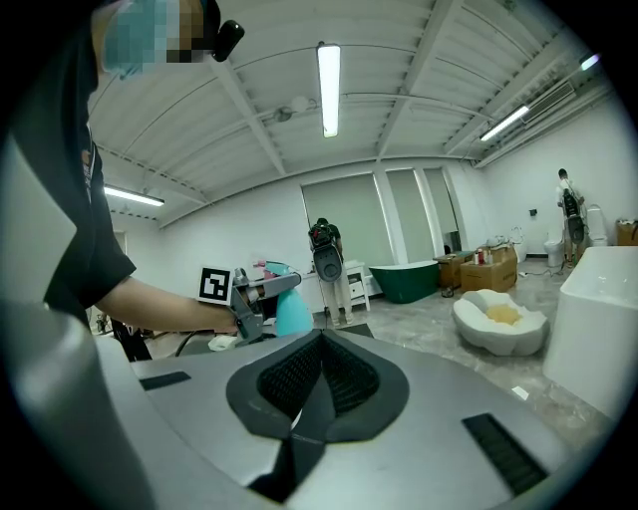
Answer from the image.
pixel column 208, row 237 observed depth: 9.7 feet
direct distance the bottle at column 281, row 305–pixel column 387, row 286: 8.0 feet
foreground pick, pixel column 387, row 286 vs the bottle at column 281, row 305: the bottle at column 281, row 305
pixel column 412, row 215 depth (from camera): 9.4 feet
pixel column 249, row 211 distance from lens: 9.5 feet
depth offset pixel column 427, row 259 relative to pixel column 205, row 169: 2.6 feet
camera-to-pixel column 199, row 227 distance: 9.7 feet
